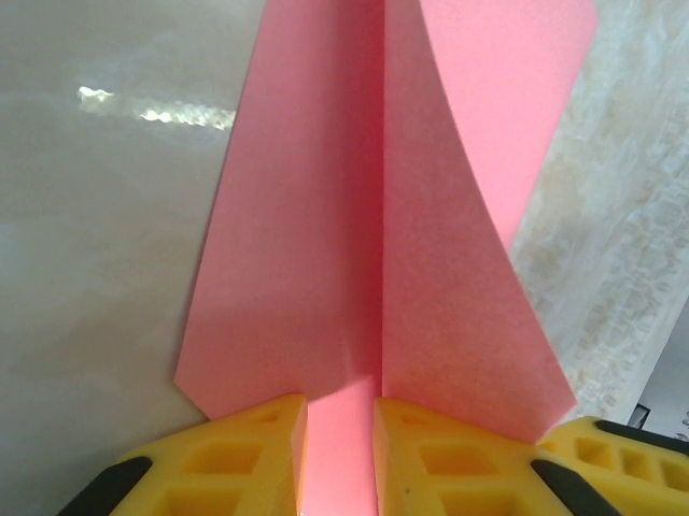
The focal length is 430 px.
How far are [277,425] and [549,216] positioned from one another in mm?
115

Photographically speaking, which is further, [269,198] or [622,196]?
[622,196]

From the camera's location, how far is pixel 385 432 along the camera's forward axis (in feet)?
0.24

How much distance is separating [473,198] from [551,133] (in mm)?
68

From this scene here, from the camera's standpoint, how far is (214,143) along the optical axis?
0.197ft

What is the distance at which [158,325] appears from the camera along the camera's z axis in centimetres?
6.5

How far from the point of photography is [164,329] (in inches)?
2.59

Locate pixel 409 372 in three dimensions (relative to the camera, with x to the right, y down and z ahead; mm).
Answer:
(15, 22, 86)

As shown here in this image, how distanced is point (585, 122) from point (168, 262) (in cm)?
13.4

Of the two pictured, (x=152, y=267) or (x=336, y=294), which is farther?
(x=336, y=294)

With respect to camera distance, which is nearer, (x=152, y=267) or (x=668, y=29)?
(x=152, y=267)

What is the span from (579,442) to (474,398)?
7.0cm

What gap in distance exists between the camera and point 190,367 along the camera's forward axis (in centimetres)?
7.0

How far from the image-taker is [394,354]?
87mm

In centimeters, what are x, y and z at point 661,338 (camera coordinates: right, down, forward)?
(31.8, 7.5, 41.1)

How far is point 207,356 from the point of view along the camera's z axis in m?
0.07

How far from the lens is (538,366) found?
0.240 feet

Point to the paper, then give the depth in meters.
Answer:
[312,215], 0.075 meters
